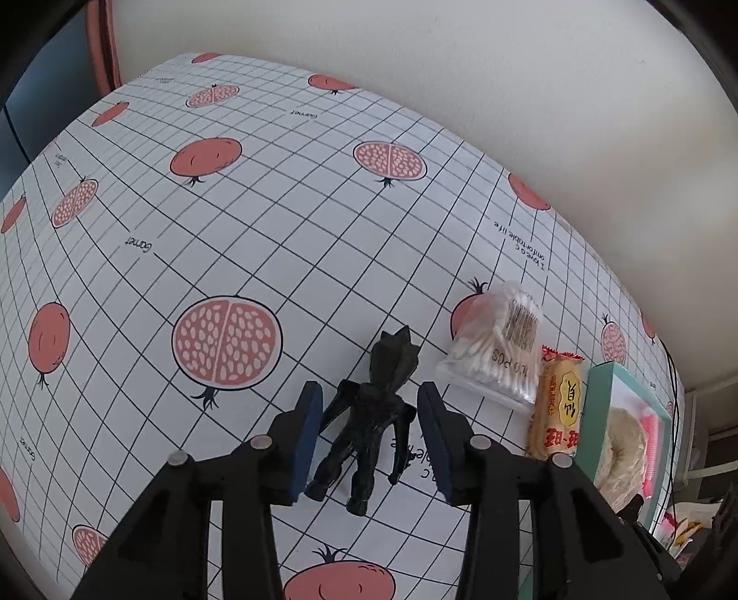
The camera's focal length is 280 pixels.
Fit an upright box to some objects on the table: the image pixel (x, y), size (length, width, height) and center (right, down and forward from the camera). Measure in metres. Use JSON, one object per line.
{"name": "black action figure", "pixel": [375, 405], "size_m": [0.098, 0.049, 0.032], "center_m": [0.000, 0.064, 0.140]}

